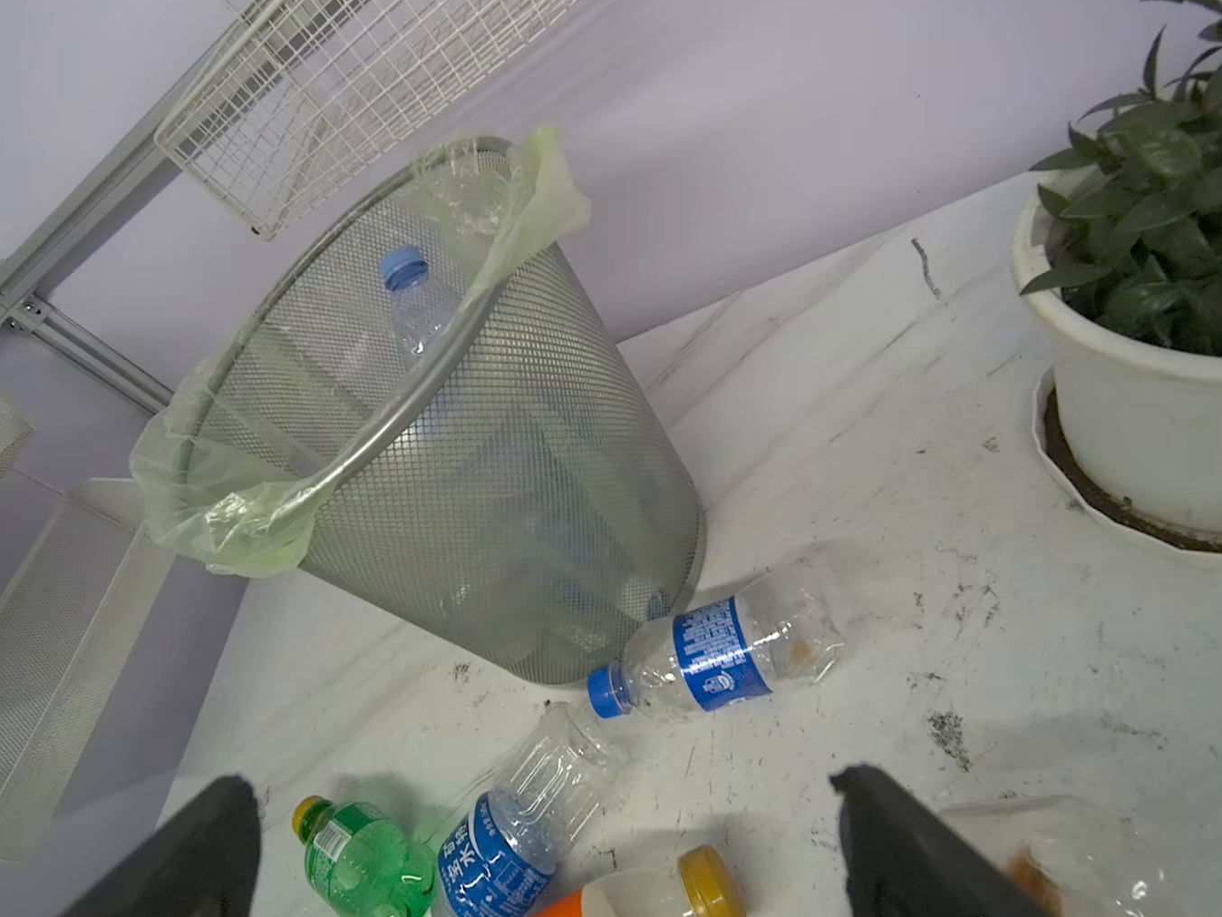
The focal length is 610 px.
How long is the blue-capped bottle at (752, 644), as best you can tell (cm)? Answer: From one end to the other, the blue-capped bottle at (752, 644) is roughly 16.1 cm.
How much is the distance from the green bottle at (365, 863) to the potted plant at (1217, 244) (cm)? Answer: In the real scene, the green bottle at (365, 863) and the potted plant at (1217, 244) are separated by 53.9 cm, point to point.
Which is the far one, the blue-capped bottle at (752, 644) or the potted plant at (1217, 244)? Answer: Seen from the camera, of the blue-capped bottle at (752, 644) and the potted plant at (1217, 244) the further one is the blue-capped bottle.
